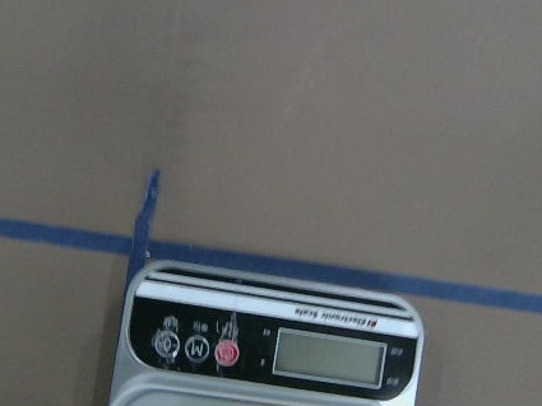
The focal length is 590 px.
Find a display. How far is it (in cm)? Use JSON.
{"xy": [336, 359], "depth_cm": 29.2}
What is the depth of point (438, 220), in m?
0.32
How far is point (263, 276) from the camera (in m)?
0.29
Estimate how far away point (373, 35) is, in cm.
31.7
